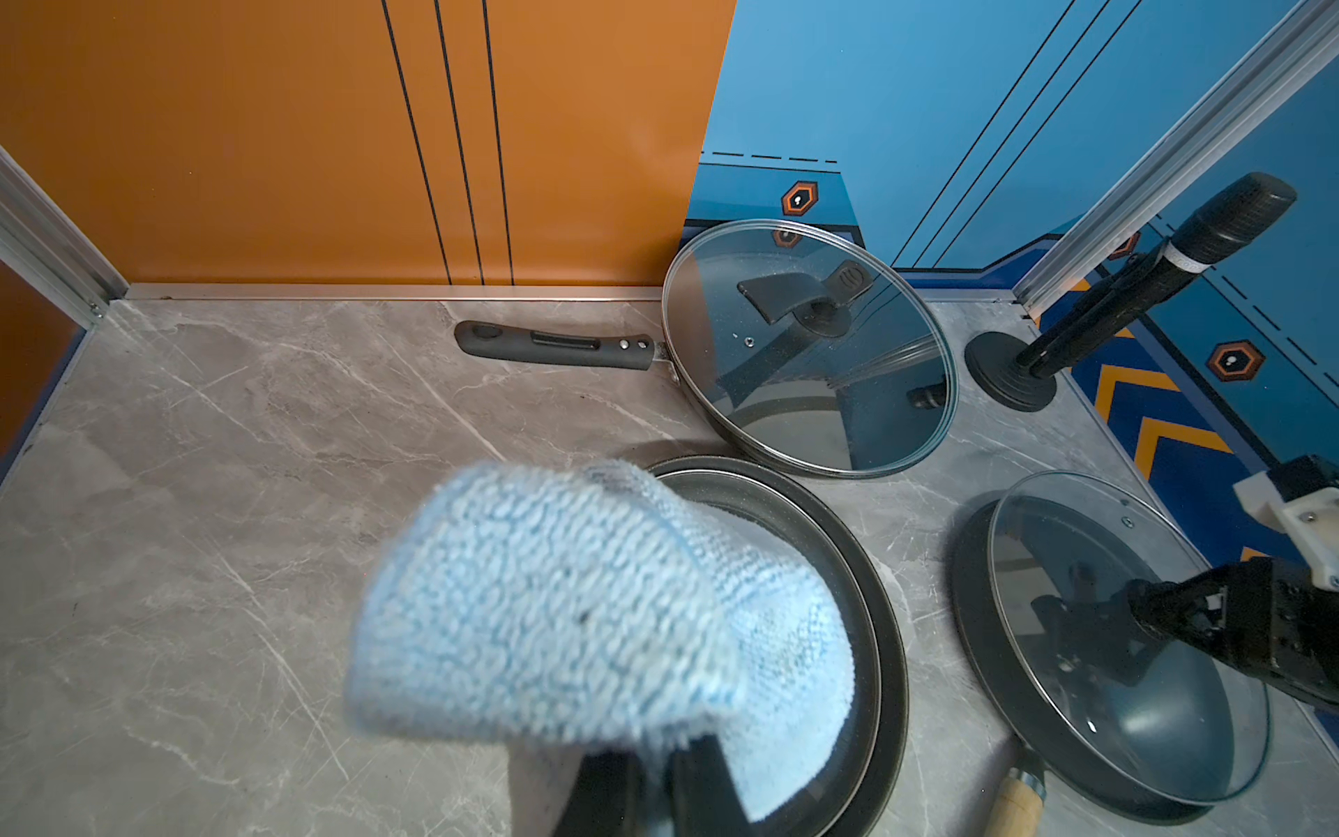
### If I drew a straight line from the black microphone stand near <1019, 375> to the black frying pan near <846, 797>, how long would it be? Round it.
52 centimetres

